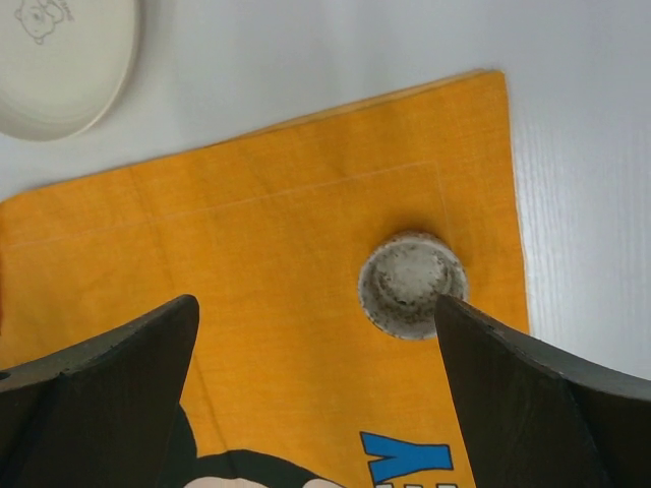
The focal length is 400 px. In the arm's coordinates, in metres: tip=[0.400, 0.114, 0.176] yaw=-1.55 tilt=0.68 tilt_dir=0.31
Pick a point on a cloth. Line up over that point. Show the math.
Cloth: pixel (260, 224)
Going straight down, the gripper lands at: (365, 229)
Offset right in the picture ~ -0.082 m
Offset up in the picture ~ 0.000 m
Picture right, in the arm's axes = (cos(yaw), sin(yaw)) = (cos(-1.55), sin(-1.55)) = (0.021, -1.000)
Picture up, in the arm's axes = (-sin(yaw), cos(yaw)) = (1.000, 0.021)
Move = offset right * picture right + offset up * picture up = -0.082 * (0.021, -1.000) + 0.000 * (1.000, 0.021) = (-0.002, 0.082) m
Target = tip + move = (0.400, 0.114) + (-0.002, 0.082) = (0.398, 0.196) m
Distance to move = sqrt((-0.002)**2 + 0.082**2) = 0.082 m
Lined up before the move (within 0.02 m)? 0.082 >= 0.02, so no
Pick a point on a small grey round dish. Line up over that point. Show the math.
Small grey round dish: pixel (412, 269)
Going straight down, the gripper lands at: (365, 229)
Offset right in the picture ~ 0.035 m
Offset up in the picture ~ -0.029 m
Picture right, in the arm's axes = (cos(yaw), sin(yaw)) = (cos(-1.55), sin(-1.55)) = (0.021, -1.000)
Picture up, in the arm's axes = (-sin(yaw), cos(yaw)) = (1.000, 0.021)
Move = offset right * picture right + offset up * picture up = 0.035 * (0.021, -1.000) + (-0.029) * (1.000, 0.021) = (-0.028, -0.036) m
Target = tip + move = (0.400, 0.114) + (-0.028, -0.036) = (0.372, 0.078) m
Distance to move = sqrt((-0.028)**2 + (-0.036)**2) = 0.046 m
Lined up before the move (within 0.02 m)? 0.046 >= 0.02, so no
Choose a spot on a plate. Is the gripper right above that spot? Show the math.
Plate: pixel (66, 50)
Going straight down, the gripper lands at: (365, 229)
Offset right in the picture ~ -0.237 m
Offset up in the picture ~ 0.133 m
Picture right, in the arm's axes = (cos(yaw), sin(yaw)) = (cos(-1.55), sin(-1.55)) = (0.021, -1.000)
Picture up, in the arm's axes = (-sin(yaw), cos(yaw)) = (1.000, 0.021)
Move = offset right * picture right + offset up * picture up = -0.237 * (0.021, -1.000) + 0.133 * (1.000, 0.021) = (0.128, 0.240) m
Target = tip + move = (0.400, 0.114) + (0.128, 0.240) = (0.528, 0.354) m
Distance to move = sqrt(0.128**2 + 0.240**2) = 0.272 m
Lined up (within 0.02 m)? 0.272 >= 0.02, so no
